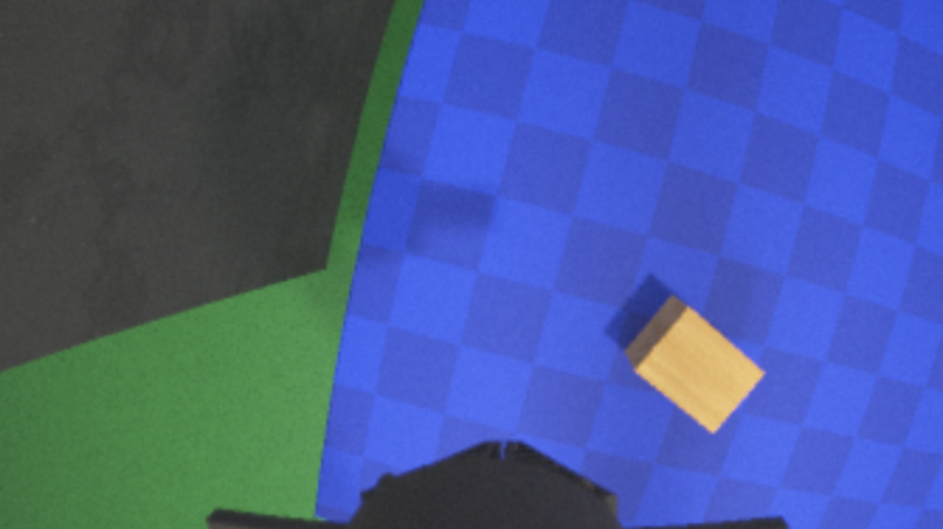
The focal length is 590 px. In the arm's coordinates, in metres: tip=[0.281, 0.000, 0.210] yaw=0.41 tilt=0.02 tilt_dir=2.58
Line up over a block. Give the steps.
Block: pixel (693, 364)
Where the gripper would land: (524, 337)
Offset right in the image: about 0.084 m
Offset up in the image: about -0.006 m
Image right, in the arm's axes = (cos(yaw), sin(yaw)) = (cos(0.41), sin(0.41)) = (0.917, 0.399)
Image up, in the arm's axes = (-sin(yaw), cos(yaw)) = (-0.399, 0.917)
Move = offset right * image right + offset up * image up = 0.084 * (0.917, 0.399) + (-0.006) * (-0.399, 0.917) = (0.079, 0.028) m
Target = tip + move = (0.281, 0.000) + (0.079, 0.028) = (0.360, 0.028) m
Length of the move = sqrt(0.079^2 + 0.028^2) = 0.084 m
Lined up already (within 0.02 m)? 0.084 >= 0.02, so no
